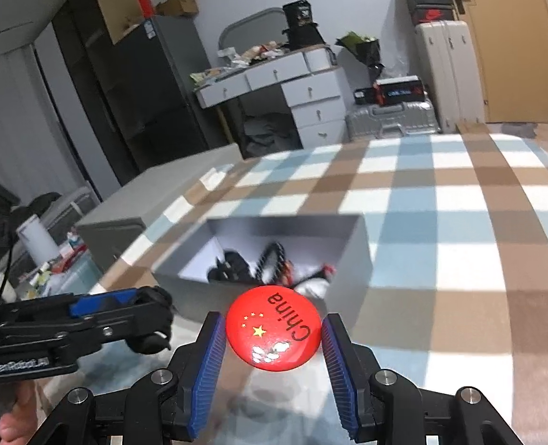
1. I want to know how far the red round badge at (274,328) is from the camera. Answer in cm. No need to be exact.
12 centimetres
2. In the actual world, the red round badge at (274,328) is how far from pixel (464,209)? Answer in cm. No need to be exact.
29 centimetres
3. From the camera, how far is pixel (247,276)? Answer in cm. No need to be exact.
27 centimetres
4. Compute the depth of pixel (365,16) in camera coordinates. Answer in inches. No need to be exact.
62 inches
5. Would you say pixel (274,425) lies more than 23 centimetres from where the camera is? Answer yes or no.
no
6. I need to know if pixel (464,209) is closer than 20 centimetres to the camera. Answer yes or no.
no
